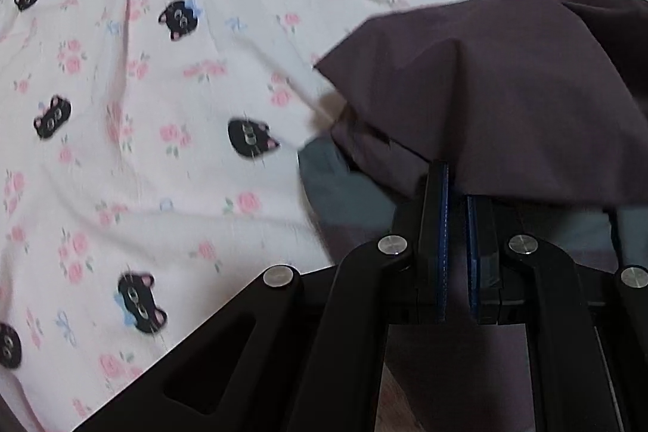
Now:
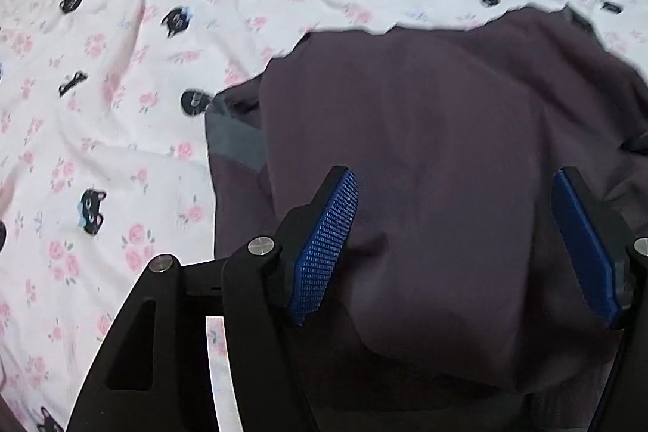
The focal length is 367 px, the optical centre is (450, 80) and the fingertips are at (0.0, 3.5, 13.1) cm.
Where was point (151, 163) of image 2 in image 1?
[213, 231]
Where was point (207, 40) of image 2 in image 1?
[231, 45]
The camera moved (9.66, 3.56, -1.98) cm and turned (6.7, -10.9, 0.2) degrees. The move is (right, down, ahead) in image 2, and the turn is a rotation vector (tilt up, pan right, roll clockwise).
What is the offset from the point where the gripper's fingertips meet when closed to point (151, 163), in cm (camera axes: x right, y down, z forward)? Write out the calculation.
Same point in image 1: (213, 231)
Lens distortion: too large to triangulate
Depth by eye ≈ 16.0 cm
Right of the camera ≈ -17.7 cm
Down from the camera ≈ 4.9 cm
Offset = (right, down, depth) − fingertips = (-17.7, 4.9, 16.0) − (0.0, 3.5, 13.1) = (-17.7, 1.4, 2.9) cm
Would closing now pinch that exact spot? no
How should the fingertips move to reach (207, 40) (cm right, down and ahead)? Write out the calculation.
Same point in image 1: (231, 45)
Lens distortion: too large to triangulate
Depth by eye ≈ 24.6 cm
Right of the camera ≈ -19.5 cm
Down from the camera ≈ -3.2 cm
Offset = (right, down, depth) − fingertips = (-19.5, -3.2, 24.6) − (0.0, 3.5, 13.1) = (-19.5, -6.7, 11.5) cm
Would closing now pinch that exact spot? no
